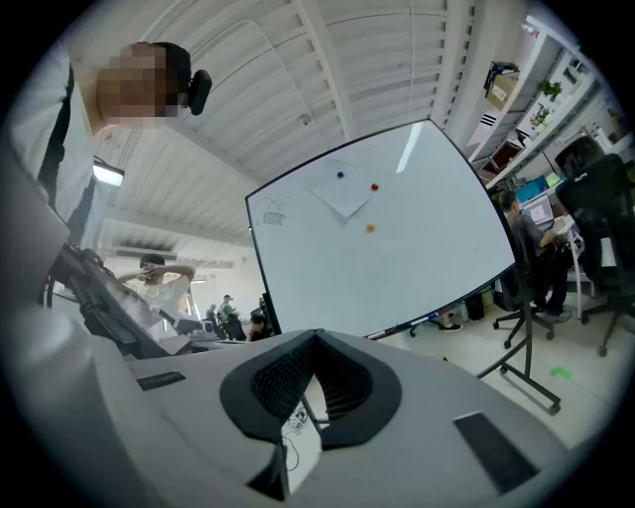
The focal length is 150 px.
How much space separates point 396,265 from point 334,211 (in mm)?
349

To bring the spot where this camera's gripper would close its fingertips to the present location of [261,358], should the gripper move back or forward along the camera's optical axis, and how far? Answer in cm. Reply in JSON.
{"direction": "back", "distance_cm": 4.0}

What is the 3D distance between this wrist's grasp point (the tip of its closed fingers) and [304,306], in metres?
0.570

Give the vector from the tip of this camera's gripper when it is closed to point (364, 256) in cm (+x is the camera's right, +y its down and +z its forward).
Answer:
(19.7, -3.7, 49.2)

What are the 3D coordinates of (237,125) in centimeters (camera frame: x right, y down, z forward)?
(-88.3, -139.1, 122.4)

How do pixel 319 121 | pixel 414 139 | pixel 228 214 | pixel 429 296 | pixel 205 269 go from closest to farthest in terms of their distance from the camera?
pixel 429 296
pixel 414 139
pixel 319 121
pixel 228 214
pixel 205 269

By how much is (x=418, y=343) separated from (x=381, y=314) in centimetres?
145.9

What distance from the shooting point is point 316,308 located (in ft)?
2.055

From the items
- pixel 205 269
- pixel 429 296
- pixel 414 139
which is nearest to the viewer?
pixel 429 296

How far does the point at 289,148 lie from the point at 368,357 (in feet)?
7.611

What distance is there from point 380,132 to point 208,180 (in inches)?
86.87

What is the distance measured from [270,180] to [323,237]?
2.106 m

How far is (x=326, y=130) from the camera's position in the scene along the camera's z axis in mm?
1680

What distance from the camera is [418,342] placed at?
1.389 metres

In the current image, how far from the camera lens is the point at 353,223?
62.7cm

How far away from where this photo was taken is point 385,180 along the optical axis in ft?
1.995

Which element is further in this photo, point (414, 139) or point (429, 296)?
point (414, 139)

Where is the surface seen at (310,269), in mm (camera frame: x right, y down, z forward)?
(-37, 75, 656)

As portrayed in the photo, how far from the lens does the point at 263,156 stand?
177.1 centimetres

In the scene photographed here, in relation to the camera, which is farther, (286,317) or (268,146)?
(268,146)

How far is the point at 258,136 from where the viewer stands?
1461 millimetres

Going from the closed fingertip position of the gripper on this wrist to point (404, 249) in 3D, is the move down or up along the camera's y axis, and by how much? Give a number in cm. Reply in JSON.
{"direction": "up", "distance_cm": 6.5}

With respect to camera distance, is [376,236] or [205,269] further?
[205,269]

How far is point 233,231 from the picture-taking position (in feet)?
10.870

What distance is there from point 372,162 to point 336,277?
1.871 feet

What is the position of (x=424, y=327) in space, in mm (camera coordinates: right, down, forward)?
(1394, 996, 1608)

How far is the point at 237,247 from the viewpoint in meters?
3.826
